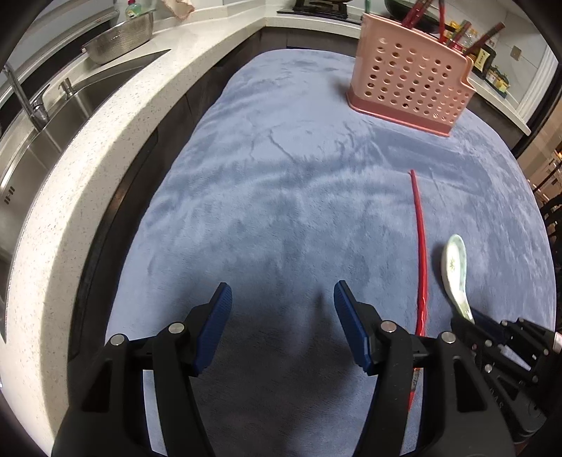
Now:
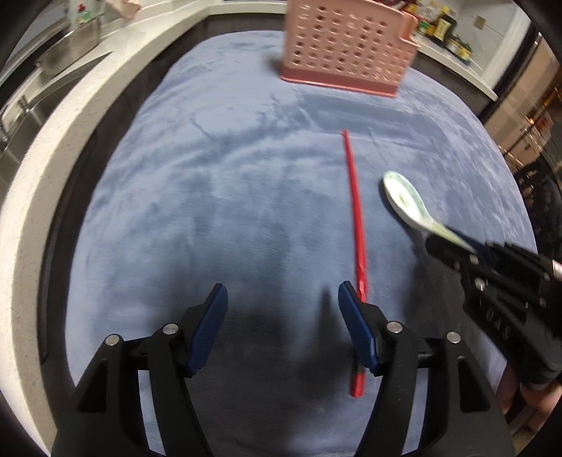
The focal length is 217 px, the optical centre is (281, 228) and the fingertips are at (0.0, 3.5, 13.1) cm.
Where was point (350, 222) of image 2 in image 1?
[416, 259]
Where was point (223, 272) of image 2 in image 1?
[310, 297]
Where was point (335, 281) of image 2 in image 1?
[402, 311]
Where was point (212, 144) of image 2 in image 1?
[295, 167]
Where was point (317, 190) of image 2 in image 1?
[392, 227]
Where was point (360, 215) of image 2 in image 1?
[424, 253]
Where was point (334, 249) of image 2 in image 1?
[404, 283]
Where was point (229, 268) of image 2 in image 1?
[315, 293]
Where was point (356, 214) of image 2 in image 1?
[421, 252]
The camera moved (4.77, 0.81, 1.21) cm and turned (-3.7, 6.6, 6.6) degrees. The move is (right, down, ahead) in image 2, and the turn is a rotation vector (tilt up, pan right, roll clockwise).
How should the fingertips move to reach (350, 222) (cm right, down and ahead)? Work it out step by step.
Match in image 1: (416, 259)
Lens distortion: too large to triangulate
Estimated depth ≈ 16.5 cm
Right of the camera ≈ 5.5 cm
Down from the camera ≈ -0.4 cm
Offset = (right, down, depth) - fingertips = (5.5, -0.4, 16.5) - (0.0, 3.5, 13.1) = (5.5, -3.9, 3.4) cm
Between the fingers? no
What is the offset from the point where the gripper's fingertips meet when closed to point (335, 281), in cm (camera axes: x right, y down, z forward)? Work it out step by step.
Match in image 1: (402, 311)
Lens distortion: too large to triangulate
Estimated depth ≈ 14.6 cm
Right of the camera ≈ 3.8 cm
Down from the camera ≈ 3.7 cm
Offset = (right, down, depth) - fingertips = (3.8, 3.7, 14.6) - (0.0, 3.5, 13.1) = (3.8, 0.2, 1.5) cm
Between the fingers? maybe
